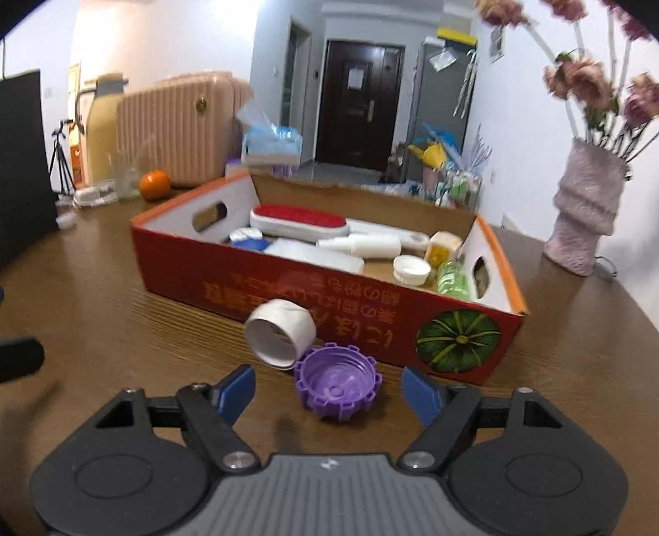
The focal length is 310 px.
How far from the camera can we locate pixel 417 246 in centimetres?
36.8

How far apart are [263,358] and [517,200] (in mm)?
1453

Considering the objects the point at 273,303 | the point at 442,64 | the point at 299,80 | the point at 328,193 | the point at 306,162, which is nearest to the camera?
the point at 273,303

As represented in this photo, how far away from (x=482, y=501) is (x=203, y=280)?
0.767 feet

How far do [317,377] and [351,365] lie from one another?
0.080ft

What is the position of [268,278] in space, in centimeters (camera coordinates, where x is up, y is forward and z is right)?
(1.4, 20.9, -4.3)

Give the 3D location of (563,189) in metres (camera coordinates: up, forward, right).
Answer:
(0.195, 0.409, 0.419)

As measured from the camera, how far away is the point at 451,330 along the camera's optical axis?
191 mm

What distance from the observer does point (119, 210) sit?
453mm

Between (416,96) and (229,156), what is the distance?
2657 mm

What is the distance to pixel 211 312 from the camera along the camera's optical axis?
0.252m

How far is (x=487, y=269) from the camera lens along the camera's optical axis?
263mm

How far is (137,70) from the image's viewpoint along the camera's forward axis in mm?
2127

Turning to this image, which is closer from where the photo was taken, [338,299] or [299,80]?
[338,299]

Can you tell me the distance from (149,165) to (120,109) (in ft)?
0.562

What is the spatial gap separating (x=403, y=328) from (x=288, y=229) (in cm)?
21.9

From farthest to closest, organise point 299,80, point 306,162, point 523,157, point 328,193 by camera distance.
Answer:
point 306,162
point 299,80
point 523,157
point 328,193

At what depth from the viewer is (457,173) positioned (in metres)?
1.715

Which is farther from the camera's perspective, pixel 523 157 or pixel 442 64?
pixel 442 64

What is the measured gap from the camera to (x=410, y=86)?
3612mm

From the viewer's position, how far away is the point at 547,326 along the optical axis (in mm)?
286

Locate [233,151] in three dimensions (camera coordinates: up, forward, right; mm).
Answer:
(288, 531, -191)

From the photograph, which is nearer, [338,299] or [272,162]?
[338,299]
